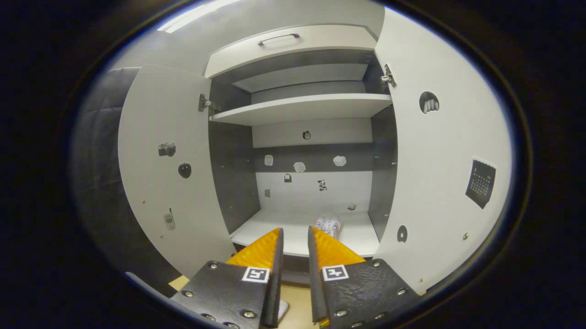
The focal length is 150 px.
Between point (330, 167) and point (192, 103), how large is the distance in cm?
55.1

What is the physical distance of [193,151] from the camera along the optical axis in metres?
0.307

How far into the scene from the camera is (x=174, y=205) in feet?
0.782

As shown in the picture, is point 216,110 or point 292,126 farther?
point 292,126

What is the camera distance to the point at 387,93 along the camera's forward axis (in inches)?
10.06

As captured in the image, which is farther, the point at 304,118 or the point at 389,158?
the point at 304,118

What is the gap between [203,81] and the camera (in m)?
0.298

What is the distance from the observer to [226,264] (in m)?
0.065

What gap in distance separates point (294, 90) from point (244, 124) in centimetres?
27.3

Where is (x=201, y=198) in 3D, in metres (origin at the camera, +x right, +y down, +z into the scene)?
(-0.245, 0.090, 0.328)

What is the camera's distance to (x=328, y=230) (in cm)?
46.7

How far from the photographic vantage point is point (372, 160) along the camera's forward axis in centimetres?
53.1

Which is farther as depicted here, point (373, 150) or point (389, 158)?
point (373, 150)

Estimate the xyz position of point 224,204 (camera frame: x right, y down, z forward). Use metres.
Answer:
(-0.233, 0.138, 0.441)

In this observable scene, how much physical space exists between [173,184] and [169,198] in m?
0.038

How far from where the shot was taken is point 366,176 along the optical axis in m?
0.551

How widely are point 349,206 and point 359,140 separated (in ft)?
1.050

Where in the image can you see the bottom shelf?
(284,226)

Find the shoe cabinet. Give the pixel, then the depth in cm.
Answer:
(302, 107), 36.7 cm
